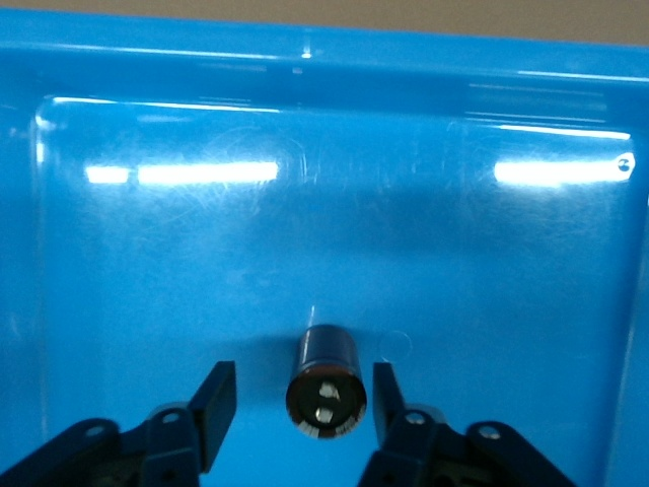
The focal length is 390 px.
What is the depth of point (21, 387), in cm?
18.3
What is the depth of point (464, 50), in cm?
14.9
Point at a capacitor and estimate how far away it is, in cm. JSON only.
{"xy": [326, 395], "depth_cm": 14.6}
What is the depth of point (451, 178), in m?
0.181
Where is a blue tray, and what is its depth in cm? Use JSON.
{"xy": [219, 188], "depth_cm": 18.0}
